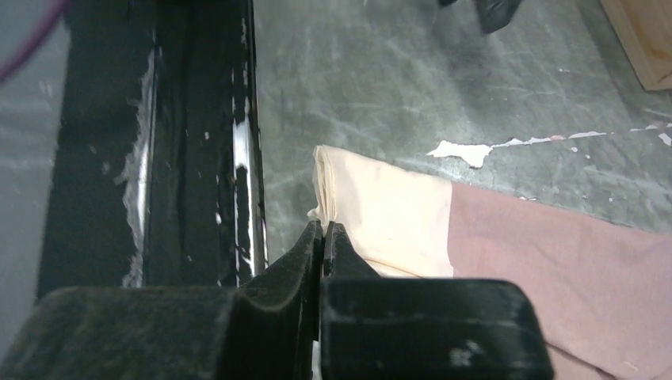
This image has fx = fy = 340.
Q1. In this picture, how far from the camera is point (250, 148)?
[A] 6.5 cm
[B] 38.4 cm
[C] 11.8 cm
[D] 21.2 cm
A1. [D] 21.2 cm

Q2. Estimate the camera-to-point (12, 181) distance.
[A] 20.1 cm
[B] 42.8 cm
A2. [A] 20.1 cm

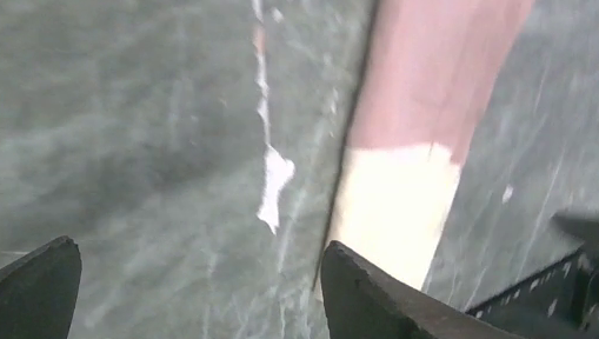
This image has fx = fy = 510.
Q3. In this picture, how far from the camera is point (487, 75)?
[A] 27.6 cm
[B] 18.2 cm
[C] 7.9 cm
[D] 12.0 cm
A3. [A] 27.6 cm

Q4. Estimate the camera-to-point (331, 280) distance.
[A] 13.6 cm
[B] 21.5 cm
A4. [A] 13.6 cm

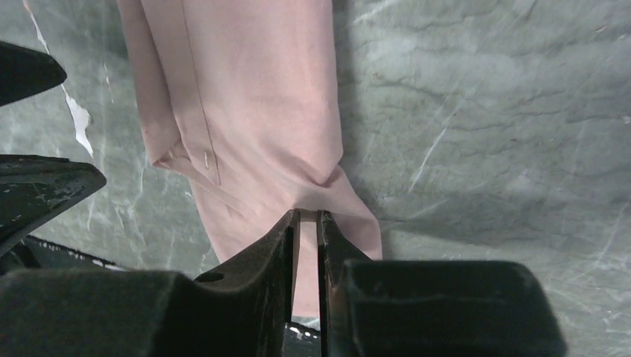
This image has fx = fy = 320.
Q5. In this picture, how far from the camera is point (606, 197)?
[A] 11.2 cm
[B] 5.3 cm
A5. [A] 11.2 cm

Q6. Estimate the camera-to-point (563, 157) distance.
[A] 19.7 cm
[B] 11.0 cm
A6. [B] 11.0 cm

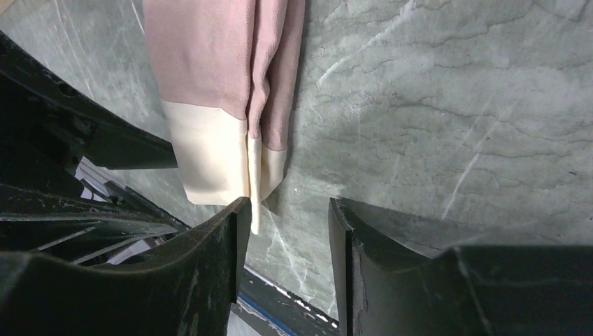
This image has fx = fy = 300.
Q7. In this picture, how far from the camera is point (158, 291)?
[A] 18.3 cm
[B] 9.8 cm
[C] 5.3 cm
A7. [C] 5.3 cm

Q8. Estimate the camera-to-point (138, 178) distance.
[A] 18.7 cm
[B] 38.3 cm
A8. [B] 38.3 cm

